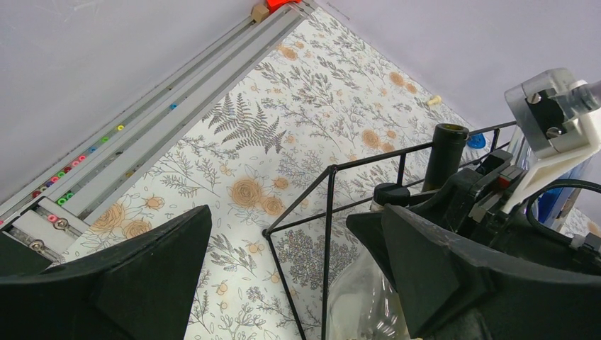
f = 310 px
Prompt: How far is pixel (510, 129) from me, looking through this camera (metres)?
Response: about 0.705 m

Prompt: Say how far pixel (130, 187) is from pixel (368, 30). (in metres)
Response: about 0.598 m

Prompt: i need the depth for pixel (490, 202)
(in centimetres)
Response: about 16.4 cm

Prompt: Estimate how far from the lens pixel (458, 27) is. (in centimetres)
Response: about 61.1 cm

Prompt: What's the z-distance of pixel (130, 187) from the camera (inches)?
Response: about 14.8 in

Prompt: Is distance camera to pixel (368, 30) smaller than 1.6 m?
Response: yes

